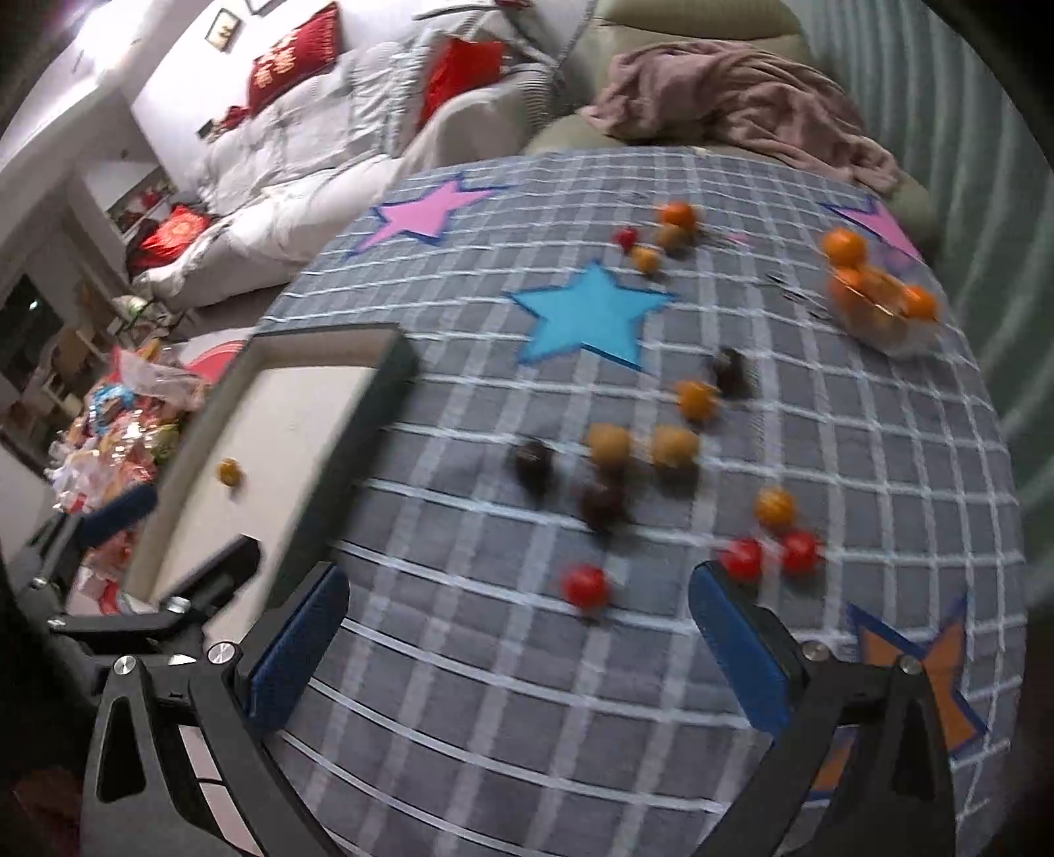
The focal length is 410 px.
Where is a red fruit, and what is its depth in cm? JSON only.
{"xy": [585, 585], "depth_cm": 16.9}
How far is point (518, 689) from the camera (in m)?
0.163
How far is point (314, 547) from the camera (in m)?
0.211
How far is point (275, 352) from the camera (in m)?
0.339
